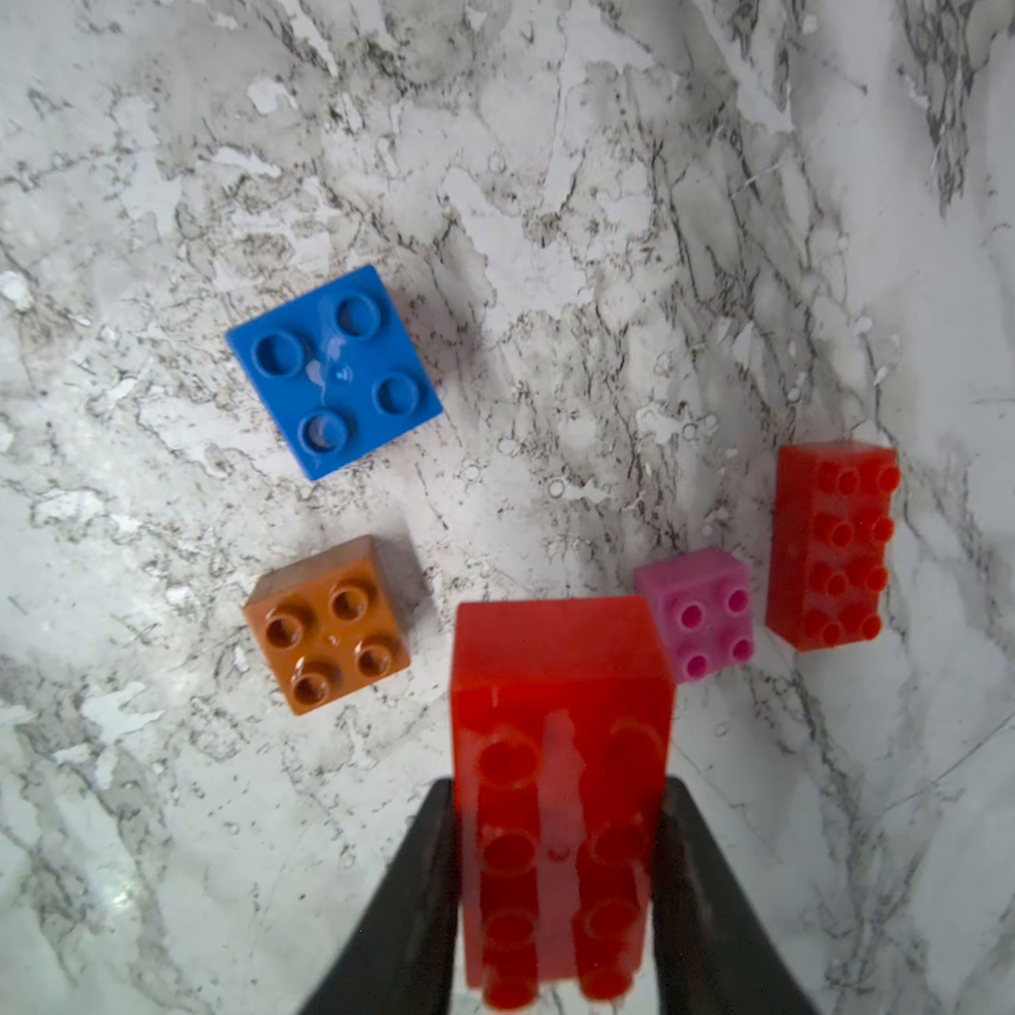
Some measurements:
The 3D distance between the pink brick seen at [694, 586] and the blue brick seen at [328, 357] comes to 11.8 centimetres.
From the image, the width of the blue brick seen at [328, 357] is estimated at 3.0 centimetres.
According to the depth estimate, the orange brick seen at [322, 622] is 14.3 centimetres from the camera.
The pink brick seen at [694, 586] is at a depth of 17.3 centimetres.
